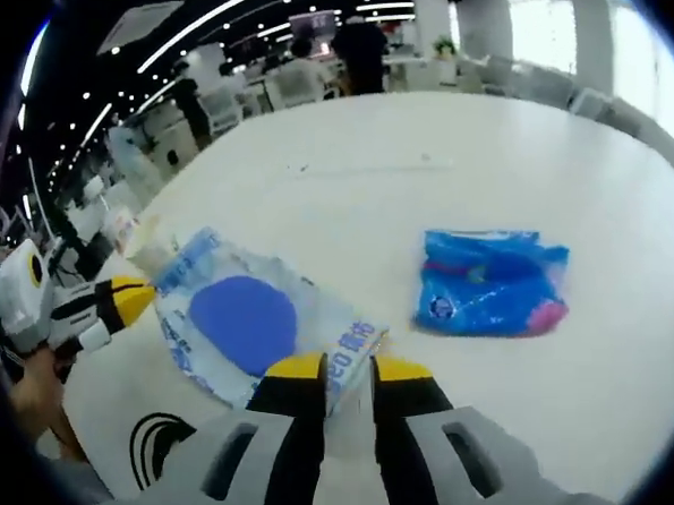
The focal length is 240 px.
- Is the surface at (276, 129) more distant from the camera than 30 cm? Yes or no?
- yes
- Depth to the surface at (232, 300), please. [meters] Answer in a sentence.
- The camera sees the surface at (232, 300) at a depth of 0.19 m.
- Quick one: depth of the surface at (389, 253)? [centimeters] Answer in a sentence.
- Looking through the camera, the surface at (389, 253) is about 22 cm away.
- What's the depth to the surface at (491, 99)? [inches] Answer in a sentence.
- The surface at (491, 99) sits 22 in from the camera.
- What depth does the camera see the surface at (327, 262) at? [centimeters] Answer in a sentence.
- The distance from the camera to the surface at (327, 262) is 23 cm.
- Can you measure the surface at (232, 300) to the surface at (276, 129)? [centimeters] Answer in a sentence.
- As the crow flies, the surface at (232, 300) to the surface at (276, 129) is 59 cm.
